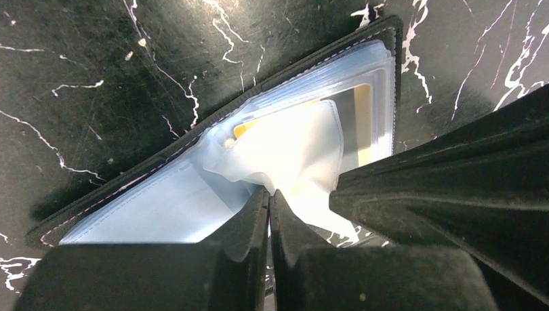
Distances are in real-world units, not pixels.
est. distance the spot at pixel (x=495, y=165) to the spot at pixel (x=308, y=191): 0.088 m
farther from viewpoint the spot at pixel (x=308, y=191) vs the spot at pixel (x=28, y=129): The spot at pixel (x=308, y=191)
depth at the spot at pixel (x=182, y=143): 0.106 m
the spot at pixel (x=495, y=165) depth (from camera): 0.072 m
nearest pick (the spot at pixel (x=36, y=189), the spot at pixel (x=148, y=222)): The spot at pixel (x=36, y=189)
